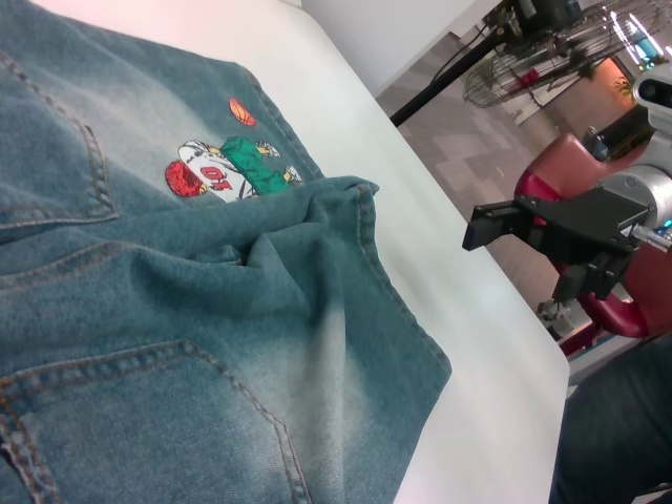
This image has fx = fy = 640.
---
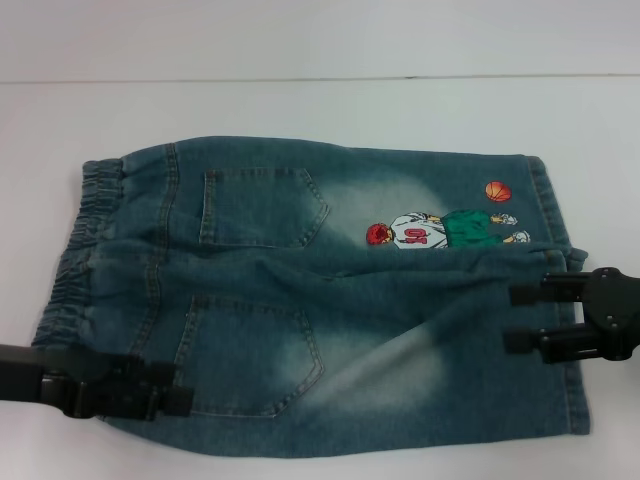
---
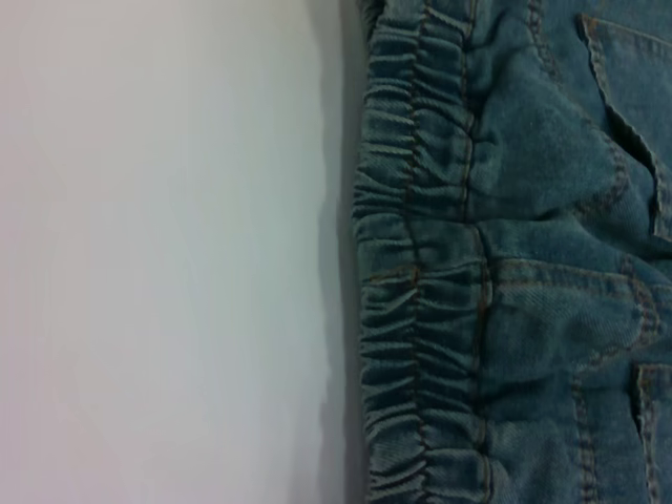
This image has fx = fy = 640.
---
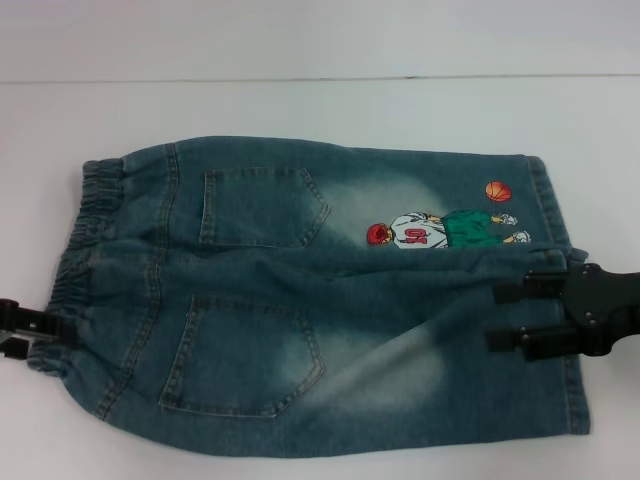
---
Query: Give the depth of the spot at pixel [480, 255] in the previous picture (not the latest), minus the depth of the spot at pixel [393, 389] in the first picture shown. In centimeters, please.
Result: -21 cm.
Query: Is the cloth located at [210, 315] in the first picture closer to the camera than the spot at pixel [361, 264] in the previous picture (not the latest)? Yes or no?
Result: No.
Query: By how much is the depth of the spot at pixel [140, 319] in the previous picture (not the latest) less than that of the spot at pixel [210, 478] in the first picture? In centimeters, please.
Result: 9 cm.
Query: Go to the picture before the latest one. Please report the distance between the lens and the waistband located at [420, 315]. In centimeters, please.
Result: 21 cm.
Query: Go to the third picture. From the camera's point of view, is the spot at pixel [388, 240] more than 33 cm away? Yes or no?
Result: No.
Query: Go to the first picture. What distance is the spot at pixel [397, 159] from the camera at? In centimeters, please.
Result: 79 cm.
